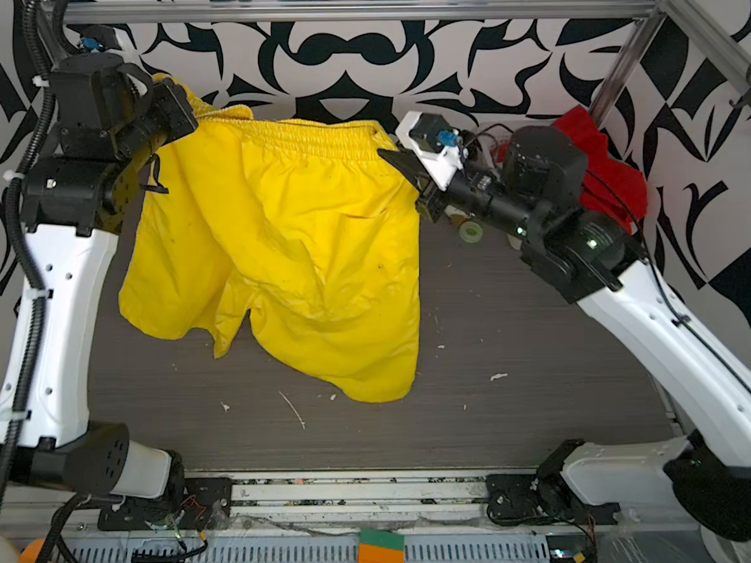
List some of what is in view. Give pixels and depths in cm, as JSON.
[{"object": "orange green toy block", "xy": [382, 552], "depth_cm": 70.6}, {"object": "green circuit board", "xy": [572, 555], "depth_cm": 72.2}, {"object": "white slotted cable duct", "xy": [326, 549], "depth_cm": 71.7}]
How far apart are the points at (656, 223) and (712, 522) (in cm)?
66.7
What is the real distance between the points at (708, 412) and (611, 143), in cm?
84.7
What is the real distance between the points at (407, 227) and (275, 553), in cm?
52.2
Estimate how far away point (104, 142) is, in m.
0.450
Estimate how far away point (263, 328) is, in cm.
81.4
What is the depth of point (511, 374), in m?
0.898
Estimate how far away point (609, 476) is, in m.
0.577
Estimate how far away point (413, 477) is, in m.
0.785
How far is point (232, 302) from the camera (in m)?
0.809
